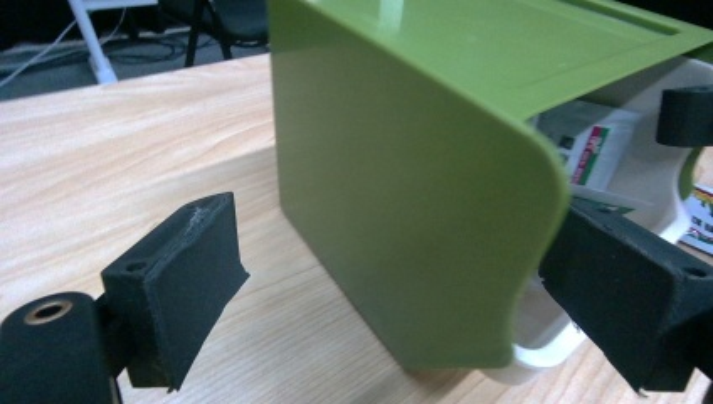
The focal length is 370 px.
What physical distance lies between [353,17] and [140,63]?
1824 mm

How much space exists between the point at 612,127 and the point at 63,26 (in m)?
2.101

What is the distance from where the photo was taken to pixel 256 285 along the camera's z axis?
0.188 m

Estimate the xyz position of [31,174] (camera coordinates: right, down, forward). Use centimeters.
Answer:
(-20.5, -1.8, 22.8)

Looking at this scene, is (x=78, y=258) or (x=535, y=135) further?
(x=78, y=258)

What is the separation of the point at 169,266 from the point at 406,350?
0.115 meters

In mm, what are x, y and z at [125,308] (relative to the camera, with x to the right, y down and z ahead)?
(-40, 19, 63)

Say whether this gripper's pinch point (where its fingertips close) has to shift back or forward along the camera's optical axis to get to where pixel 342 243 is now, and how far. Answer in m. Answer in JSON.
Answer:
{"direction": "forward", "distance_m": 0.054}

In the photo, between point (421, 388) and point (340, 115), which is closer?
point (340, 115)

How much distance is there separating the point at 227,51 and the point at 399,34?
91.4cm

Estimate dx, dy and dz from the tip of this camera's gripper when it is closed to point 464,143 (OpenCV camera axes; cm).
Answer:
(1.7, -2.2, -2.5)

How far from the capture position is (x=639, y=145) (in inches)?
6.84

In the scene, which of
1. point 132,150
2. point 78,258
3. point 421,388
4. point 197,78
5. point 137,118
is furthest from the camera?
point 197,78

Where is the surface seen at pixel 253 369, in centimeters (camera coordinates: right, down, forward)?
(-4.5, 7.3, 15.8)

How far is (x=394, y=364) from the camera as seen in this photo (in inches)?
6.54

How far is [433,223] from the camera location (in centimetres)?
10.9

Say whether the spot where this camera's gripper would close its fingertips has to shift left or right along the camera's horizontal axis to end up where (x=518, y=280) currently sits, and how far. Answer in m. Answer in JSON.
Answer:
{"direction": "right", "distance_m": 0.029}

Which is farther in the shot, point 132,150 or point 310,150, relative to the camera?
point 132,150

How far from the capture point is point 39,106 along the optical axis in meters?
0.279

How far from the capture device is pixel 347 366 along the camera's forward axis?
0.163m

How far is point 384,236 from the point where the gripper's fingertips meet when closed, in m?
0.022

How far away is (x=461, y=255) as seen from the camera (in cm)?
10.3

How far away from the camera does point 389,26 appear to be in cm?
11.8

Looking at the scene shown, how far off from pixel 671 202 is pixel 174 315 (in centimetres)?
20.7

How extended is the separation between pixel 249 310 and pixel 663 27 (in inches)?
8.50

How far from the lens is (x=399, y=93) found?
4.00 inches

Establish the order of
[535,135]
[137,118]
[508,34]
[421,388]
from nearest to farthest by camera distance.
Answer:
[535,135], [508,34], [421,388], [137,118]
